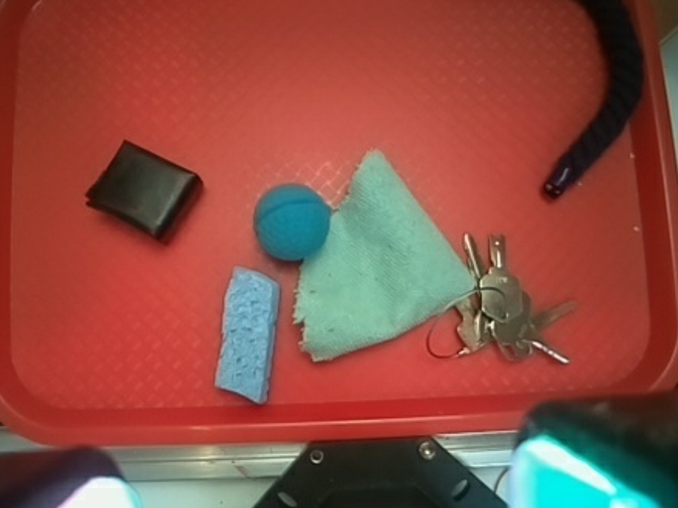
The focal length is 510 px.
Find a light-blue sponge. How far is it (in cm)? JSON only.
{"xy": [246, 332], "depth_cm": 26.9}
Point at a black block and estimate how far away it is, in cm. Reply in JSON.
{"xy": [142, 187], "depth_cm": 27.2}
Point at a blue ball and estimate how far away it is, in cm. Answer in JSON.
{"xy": [291, 220], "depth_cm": 25.3}
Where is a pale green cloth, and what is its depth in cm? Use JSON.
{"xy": [382, 260], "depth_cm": 27.5}
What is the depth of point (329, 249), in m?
0.277
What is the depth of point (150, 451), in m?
0.280
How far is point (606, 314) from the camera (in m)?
0.295
